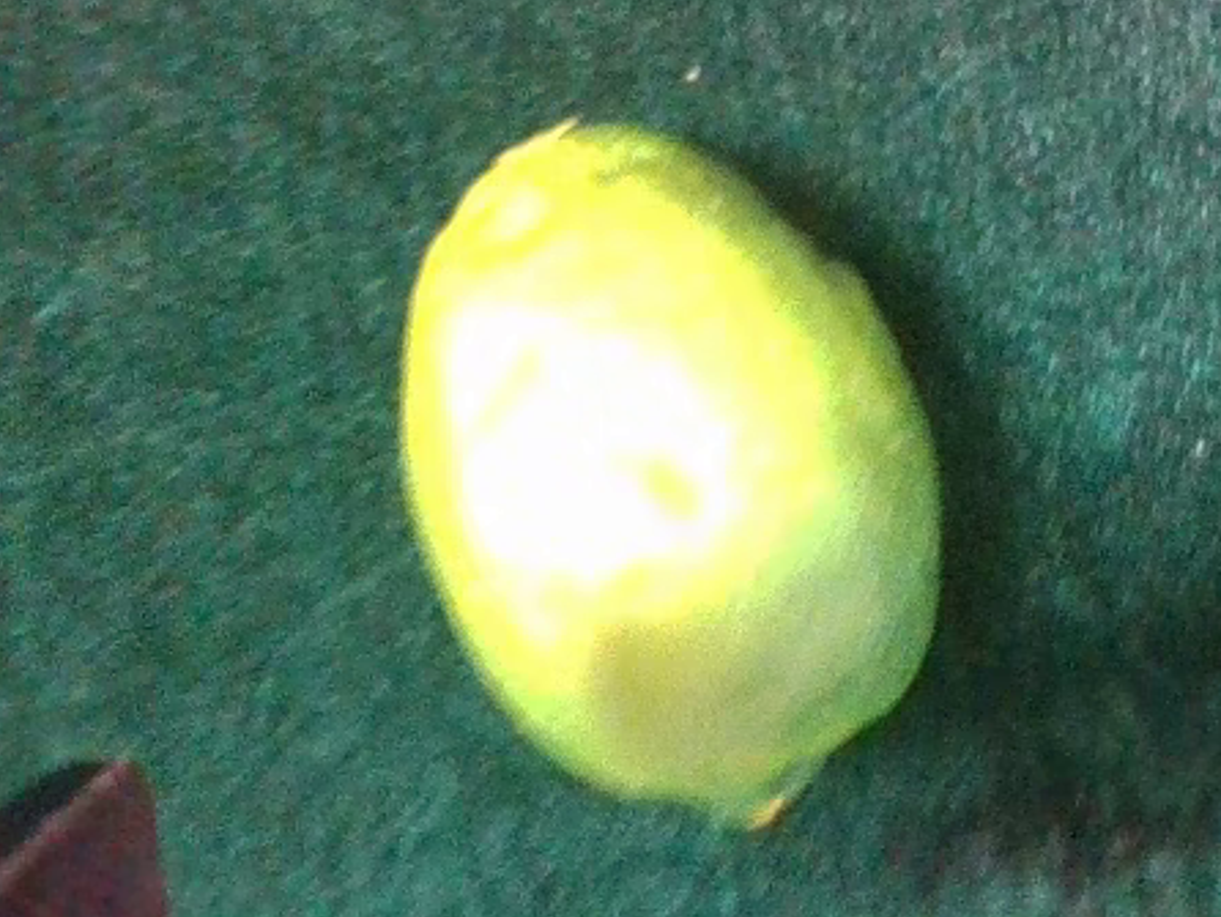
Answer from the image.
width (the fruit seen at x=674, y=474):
0.078 metres
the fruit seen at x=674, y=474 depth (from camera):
0.183 metres
